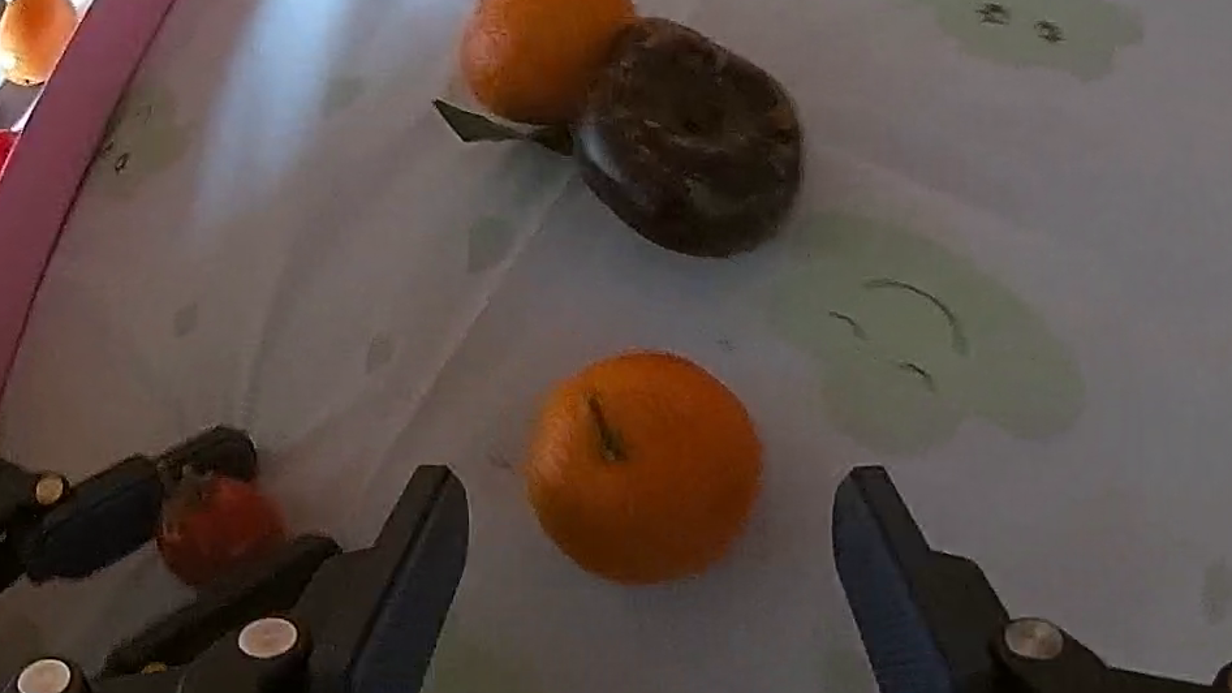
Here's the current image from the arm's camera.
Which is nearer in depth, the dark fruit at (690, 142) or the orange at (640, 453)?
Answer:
orange
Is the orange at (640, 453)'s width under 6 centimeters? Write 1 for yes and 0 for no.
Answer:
1
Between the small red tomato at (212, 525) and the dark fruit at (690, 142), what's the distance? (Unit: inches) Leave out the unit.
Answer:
4.7
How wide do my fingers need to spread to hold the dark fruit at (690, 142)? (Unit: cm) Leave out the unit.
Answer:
4.4
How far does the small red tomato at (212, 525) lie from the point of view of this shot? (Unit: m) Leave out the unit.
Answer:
0.133
